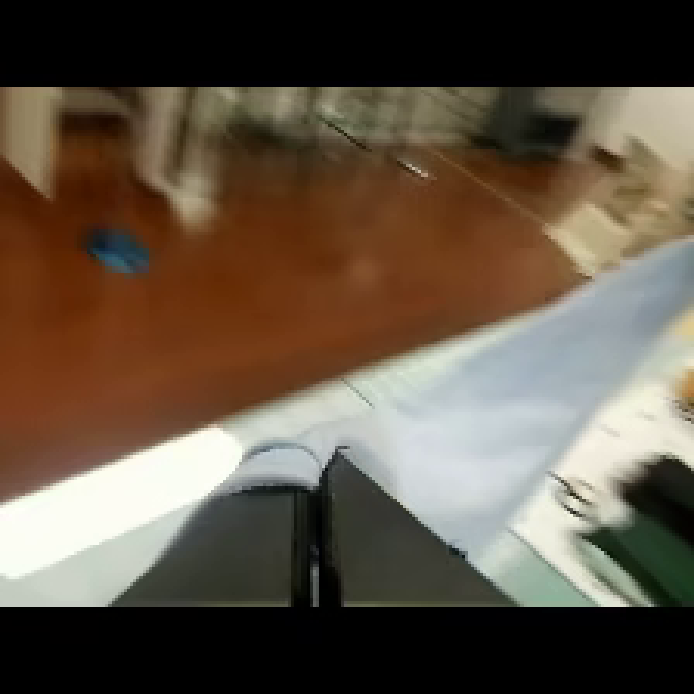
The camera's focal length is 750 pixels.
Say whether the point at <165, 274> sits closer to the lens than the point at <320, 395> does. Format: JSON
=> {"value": false}
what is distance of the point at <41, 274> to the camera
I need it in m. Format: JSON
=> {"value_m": 1.87}
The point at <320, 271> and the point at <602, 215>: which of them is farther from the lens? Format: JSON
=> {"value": "point at <602, 215>"}
